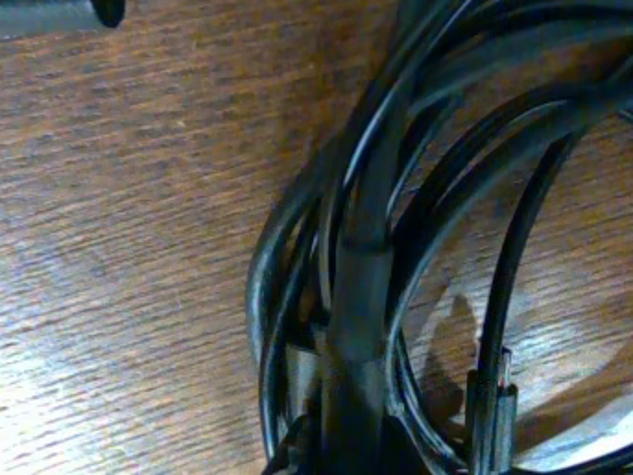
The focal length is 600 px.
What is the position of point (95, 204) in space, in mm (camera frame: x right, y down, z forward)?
(-32, -5, 90)

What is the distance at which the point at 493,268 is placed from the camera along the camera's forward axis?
105 millimetres

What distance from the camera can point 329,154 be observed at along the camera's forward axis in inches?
3.31

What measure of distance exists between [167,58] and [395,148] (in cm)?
3.4

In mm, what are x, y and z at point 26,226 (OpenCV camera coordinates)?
(-42, -2, 89)

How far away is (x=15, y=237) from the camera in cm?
9.0

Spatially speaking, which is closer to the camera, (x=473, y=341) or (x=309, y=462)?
(x=309, y=462)

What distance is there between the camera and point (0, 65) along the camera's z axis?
0.08 m

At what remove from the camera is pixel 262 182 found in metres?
0.09

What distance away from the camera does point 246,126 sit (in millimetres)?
88

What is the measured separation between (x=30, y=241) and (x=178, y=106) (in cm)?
3.0

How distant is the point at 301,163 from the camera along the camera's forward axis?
9.1 centimetres

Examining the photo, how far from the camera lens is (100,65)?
82mm

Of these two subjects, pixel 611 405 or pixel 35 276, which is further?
pixel 611 405

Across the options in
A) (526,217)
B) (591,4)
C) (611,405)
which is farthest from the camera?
(611,405)

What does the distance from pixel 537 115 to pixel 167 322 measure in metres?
0.07

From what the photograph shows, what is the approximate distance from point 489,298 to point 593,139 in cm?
3.2

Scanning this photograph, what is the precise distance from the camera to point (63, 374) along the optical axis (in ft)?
0.33

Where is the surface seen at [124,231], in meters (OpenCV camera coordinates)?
(-0.028, -0.001, 0.092)

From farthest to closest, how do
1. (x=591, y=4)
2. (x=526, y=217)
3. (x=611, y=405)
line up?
(x=611, y=405)
(x=526, y=217)
(x=591, y=4)

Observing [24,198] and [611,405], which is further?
[611,405]

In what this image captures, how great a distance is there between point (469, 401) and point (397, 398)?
1.3 centimetres

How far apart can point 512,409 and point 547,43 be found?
66mm
